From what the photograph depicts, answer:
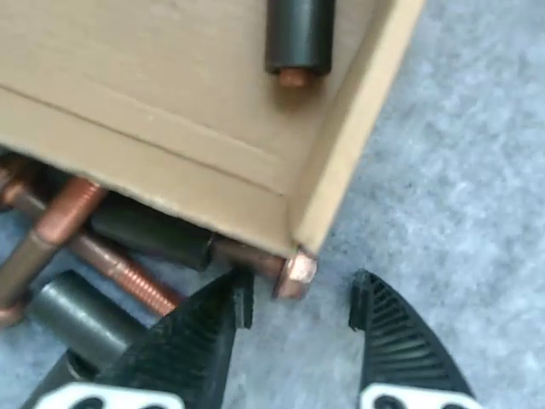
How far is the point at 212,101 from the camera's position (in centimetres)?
10.8

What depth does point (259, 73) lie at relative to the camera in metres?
0.11

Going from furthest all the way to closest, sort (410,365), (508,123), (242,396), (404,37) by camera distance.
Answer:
(242,396), (508,123), (410,365), (404,37)

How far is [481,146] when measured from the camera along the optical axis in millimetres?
108

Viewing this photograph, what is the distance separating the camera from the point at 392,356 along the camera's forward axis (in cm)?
8.6

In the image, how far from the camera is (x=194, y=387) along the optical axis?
0.08 m

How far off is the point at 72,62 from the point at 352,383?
0.13 m

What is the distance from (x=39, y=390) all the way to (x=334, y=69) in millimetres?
131

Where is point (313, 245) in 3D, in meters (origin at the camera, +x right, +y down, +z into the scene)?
(0.005, 0.007, 0.063)

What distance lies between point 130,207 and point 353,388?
0.09 metres

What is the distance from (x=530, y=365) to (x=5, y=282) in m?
0.16

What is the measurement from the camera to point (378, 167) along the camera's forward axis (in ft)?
0.36

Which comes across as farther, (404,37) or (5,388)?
(5,388)

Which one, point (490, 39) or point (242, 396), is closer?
point (490, 39)

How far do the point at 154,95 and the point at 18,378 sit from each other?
0.356 ft

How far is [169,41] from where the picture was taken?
0.11m

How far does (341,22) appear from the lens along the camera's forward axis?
10.1cm

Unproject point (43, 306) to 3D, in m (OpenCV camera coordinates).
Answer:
(-0.069, 0.029, 0.111)

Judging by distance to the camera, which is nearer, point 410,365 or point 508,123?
point 410,365

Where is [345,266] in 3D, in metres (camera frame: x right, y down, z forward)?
(0.019, 0.019, 0.117)

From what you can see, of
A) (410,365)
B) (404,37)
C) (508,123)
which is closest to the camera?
(404,37)

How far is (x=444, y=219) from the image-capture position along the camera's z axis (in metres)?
0.11
